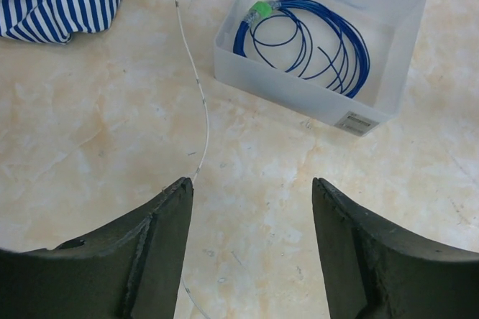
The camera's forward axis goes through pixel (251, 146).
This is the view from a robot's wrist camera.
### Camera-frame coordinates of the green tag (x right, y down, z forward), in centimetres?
[0.9, -14.8, 32.7]

